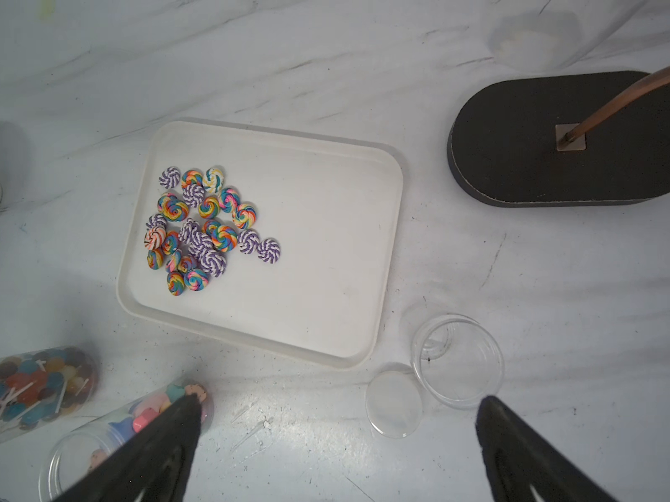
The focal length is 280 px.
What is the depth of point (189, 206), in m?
0.34
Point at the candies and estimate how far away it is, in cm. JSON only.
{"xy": [203, 226], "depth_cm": 32.6}
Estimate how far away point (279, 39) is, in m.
0.35
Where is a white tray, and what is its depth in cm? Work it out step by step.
Pixel: (316, 243)
Endpoints: (133, 213), (390, 264)
Apparent size = sqrt((390 - 133)^2 + (264 - 213)^2) = 262 px
Real size: about 31.5 cm
Distance = focal length * real size / apparent size = 280 * 31.5 / 262 = 33.7 cm
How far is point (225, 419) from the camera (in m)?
0.31
